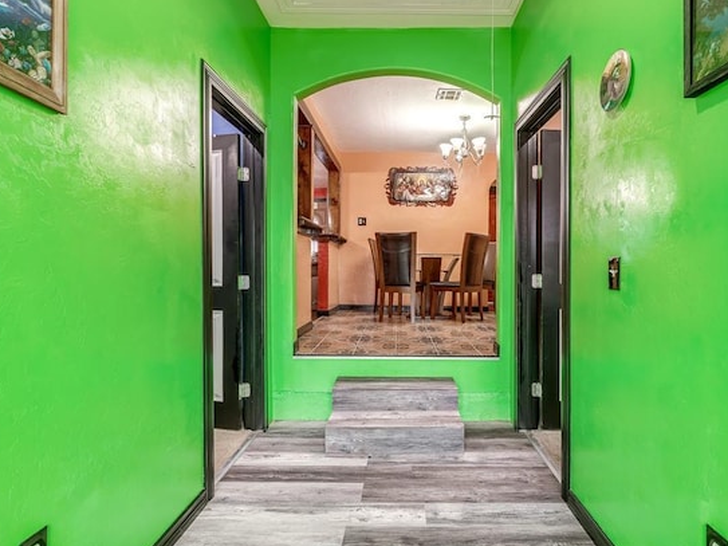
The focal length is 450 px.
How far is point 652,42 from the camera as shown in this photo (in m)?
1.29

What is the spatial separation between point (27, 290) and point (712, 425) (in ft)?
5.46

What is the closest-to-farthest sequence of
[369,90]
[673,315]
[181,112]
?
[673,315]
[181,112]
[369,90]

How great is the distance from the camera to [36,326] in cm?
112

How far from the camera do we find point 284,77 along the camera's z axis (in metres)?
3.02

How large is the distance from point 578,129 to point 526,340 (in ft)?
4.59

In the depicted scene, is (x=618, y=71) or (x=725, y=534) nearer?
(x=725, y=534)

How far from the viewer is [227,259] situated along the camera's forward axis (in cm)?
285

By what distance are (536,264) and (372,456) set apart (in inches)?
60.0

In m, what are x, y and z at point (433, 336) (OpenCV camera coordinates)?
(0.65, 0.58, 4.08)

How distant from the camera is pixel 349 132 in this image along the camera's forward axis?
590 cm

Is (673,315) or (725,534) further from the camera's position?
(673,315)

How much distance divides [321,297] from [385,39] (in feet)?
12.1

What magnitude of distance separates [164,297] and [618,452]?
5.61ft

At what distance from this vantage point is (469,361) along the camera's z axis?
2.96m

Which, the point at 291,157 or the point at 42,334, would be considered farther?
the point at 291,157

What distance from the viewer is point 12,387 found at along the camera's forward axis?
1.06 meters

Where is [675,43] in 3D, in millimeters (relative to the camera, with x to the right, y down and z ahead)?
(852, -627, 1183)

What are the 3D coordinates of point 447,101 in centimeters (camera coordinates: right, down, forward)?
(87, -178, 461)

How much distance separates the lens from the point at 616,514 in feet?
4.97

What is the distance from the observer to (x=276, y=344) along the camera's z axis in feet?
10.0

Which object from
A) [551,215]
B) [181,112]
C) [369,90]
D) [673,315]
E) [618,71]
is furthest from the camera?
[369,90]

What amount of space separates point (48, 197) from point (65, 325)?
33 centimetres
